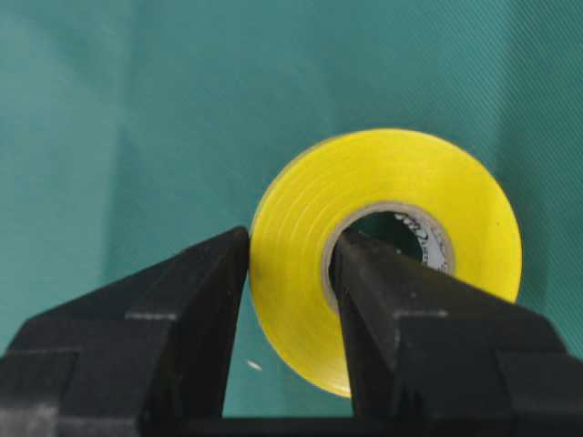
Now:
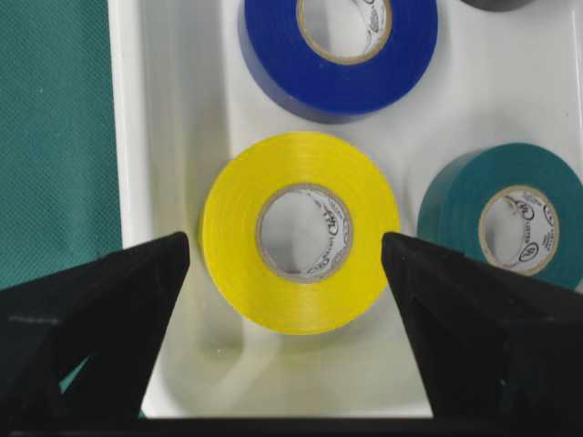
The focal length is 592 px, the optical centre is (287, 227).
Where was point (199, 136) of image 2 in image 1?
out of view
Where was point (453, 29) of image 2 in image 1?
out of view
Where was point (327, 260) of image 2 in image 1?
out of view
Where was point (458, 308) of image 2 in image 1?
on the gripper
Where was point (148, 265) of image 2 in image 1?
on the gripper
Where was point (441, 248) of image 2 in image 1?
on the gripper
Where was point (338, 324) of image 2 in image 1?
out of view
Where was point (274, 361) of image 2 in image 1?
out of view
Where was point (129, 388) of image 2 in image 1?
on the gripper
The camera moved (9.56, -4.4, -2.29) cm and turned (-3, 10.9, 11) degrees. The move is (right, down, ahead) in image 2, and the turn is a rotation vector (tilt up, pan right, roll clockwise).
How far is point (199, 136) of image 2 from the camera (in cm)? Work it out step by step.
Match in image 1: out of view, so can't triangulate
Depth: about 22.5 cm
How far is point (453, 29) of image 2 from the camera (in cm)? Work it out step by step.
Match in image 1: out of view, so can't triangulate
Depth: about 25.0 cm
